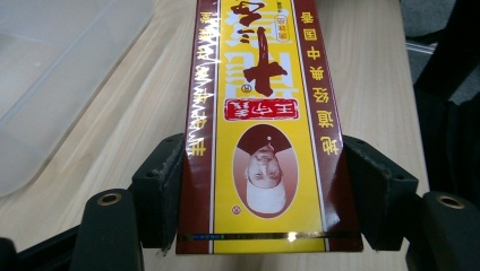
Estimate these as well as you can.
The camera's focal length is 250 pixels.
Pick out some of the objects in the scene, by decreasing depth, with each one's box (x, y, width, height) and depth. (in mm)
1. black chair: [414, 0, 66, 208], 268 mm
2. clear plastic container: [0, 0, 153, 196], 220 mm

